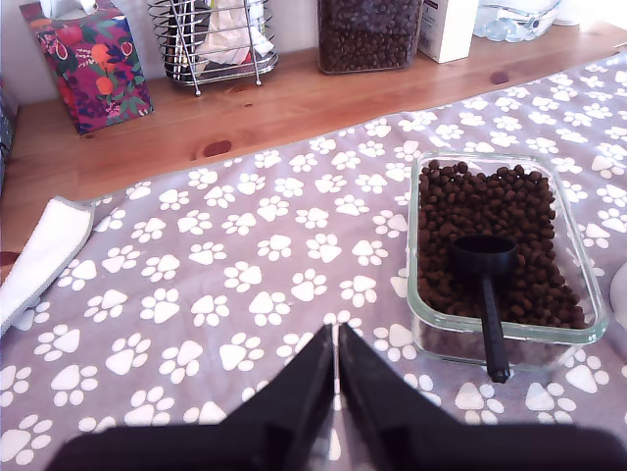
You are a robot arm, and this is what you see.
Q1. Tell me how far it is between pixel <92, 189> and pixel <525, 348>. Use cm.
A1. 43.0 centimetres.

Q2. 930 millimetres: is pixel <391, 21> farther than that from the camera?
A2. No.

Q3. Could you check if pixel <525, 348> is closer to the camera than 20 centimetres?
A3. No.

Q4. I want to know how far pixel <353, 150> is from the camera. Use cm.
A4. 49.1 centimetres.

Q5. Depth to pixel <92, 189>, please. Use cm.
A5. 46.8 centimetres.

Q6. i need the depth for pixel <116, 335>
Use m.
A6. 0.338 metres.

